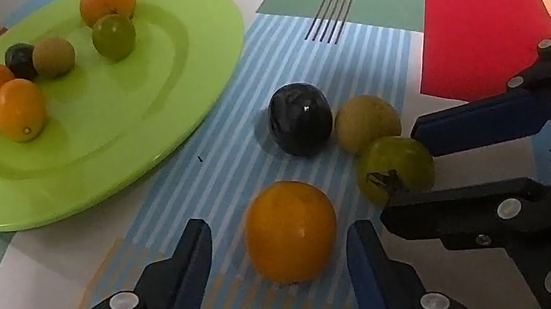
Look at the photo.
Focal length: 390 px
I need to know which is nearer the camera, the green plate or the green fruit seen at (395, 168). Of the two, the green plate and the green fruit seen at (395, 168), the one nearest the camera is the green fruit.
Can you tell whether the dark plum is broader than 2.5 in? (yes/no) no
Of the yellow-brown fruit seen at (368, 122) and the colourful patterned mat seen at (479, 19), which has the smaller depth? Of the colourful patterned mat and the yellow-brown fruit seen at (368, 122), the one nearer the lens is the yellow-brown fruit.
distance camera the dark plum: The distance from the camera to the dark plum is 6.1 in.
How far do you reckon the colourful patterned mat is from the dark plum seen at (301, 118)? The distance separating the colourful patterned mat and the dark plum is roughly 6.4 in.
